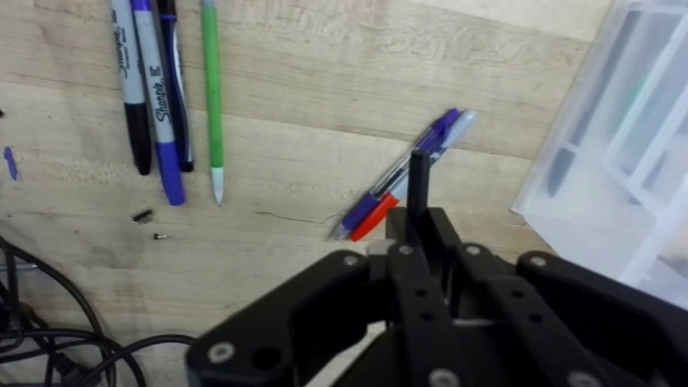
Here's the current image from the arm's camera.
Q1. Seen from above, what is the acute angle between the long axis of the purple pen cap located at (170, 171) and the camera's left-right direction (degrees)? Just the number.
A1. 87

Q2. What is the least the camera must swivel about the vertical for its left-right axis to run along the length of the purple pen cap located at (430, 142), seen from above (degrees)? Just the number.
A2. 53

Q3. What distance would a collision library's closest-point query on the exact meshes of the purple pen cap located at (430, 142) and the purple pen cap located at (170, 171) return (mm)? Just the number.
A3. 171

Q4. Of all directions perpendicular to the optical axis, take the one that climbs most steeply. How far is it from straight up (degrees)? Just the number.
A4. 62

